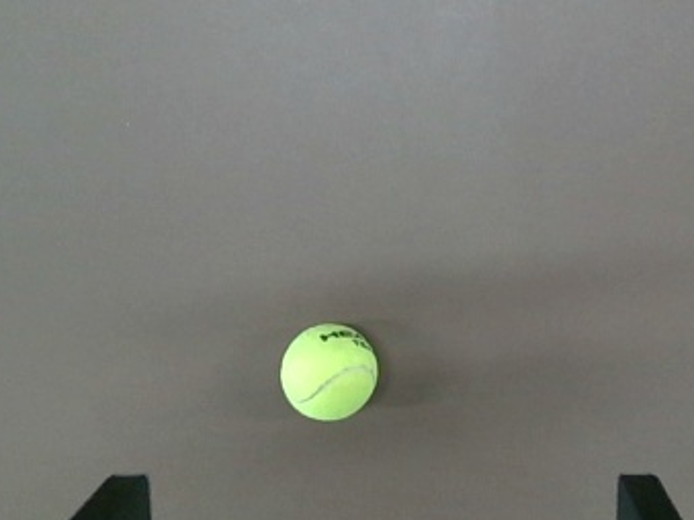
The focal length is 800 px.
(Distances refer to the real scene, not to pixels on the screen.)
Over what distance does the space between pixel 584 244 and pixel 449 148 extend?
0.399ft

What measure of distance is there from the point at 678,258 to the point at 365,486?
0.292 metres

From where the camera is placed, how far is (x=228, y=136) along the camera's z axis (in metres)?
0.578

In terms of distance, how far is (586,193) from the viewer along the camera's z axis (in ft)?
1.835

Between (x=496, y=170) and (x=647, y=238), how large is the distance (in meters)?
0.122

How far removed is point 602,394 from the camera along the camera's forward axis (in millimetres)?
589

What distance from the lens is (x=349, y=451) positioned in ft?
2.029

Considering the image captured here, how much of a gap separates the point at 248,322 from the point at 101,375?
0.390ft

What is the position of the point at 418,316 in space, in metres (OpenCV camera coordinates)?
(0.054, 0.041, 0.591)

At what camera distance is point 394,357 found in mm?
600

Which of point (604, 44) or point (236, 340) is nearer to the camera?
point (604, 44)

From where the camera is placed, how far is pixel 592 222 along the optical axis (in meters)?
0.563

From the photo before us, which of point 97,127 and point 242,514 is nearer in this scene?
point 97,127

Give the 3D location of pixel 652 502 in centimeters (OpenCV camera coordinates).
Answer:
(5.2, 4.1, 13.4)

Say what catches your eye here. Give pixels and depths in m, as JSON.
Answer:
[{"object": "ball", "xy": [328, 371], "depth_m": 0.563}]

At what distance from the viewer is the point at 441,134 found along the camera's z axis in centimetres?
56.1

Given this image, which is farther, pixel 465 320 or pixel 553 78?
pixel 465 320

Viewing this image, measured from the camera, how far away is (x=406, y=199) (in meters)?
0.574
